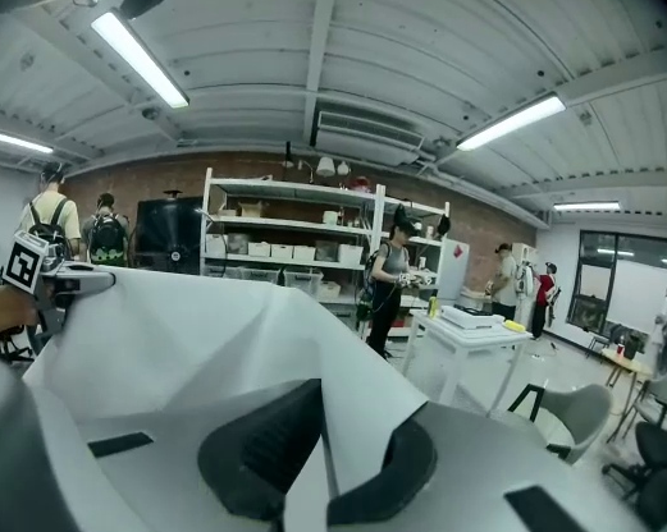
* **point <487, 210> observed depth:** 327.9 centimetres.
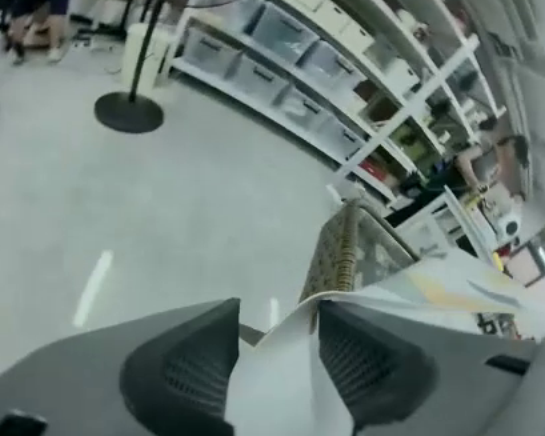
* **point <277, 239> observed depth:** 110.0 centimetres.
